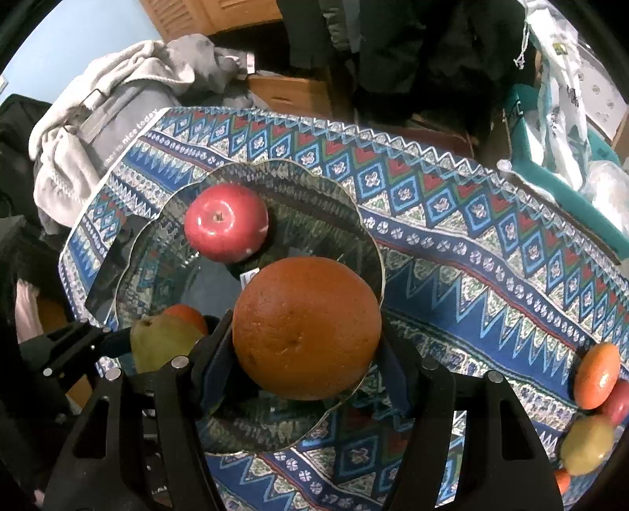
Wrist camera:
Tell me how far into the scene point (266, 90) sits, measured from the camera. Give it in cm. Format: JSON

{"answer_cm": 67.8}

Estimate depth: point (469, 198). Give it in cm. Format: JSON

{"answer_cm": 16.8}

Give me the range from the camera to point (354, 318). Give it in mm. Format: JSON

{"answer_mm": 83}

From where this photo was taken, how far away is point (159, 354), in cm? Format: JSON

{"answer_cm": 11.4}

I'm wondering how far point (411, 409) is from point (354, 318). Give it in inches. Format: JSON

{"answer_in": 1.5}

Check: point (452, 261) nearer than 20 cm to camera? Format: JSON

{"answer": true}

